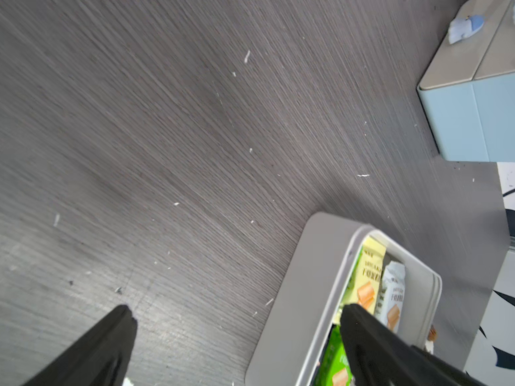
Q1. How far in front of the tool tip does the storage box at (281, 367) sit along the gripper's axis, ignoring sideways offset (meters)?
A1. About 0.040 m along the axis.

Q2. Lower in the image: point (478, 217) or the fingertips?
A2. The fingertips are lower in the image.

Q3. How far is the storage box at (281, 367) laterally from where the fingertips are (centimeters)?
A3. It's 4.2 cm right.

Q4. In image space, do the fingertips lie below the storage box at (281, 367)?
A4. No.

